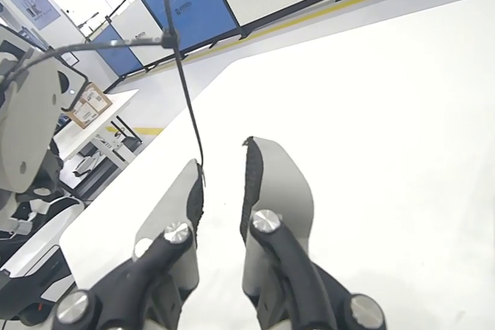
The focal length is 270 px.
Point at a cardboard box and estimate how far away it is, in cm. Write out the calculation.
Location: (93, 100)
Opposite edges: (72, 121), (102, 91)
Size in pixels = sqrt((102 - 72)**2 + (121 - 91)**2) = 42 px
Real size ~ 25.2 cm
Depth = focal length * real size / size in pixels = 270 * 25.2 / 42 = 162.0 cm
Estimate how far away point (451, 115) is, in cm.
24.6
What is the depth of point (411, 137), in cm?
25.4
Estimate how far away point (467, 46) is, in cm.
29.3
